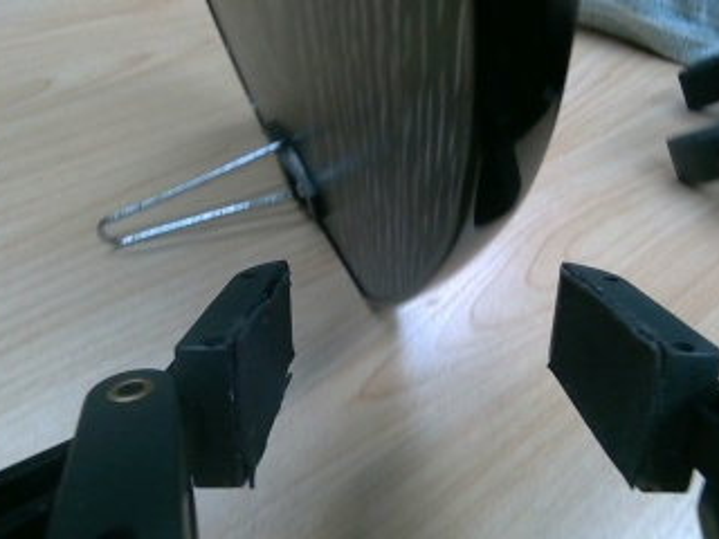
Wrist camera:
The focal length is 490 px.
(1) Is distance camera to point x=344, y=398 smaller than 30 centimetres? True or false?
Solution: True
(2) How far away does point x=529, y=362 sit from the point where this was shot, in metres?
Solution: 0.158 metres from the camera.
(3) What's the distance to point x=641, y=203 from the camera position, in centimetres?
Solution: Around 20.8 centimetres.
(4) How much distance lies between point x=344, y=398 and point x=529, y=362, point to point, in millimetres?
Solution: Straight line: 61 millimetres.
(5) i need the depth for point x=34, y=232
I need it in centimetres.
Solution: Approximately 18.2 centimetres.
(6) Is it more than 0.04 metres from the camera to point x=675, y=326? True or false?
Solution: True
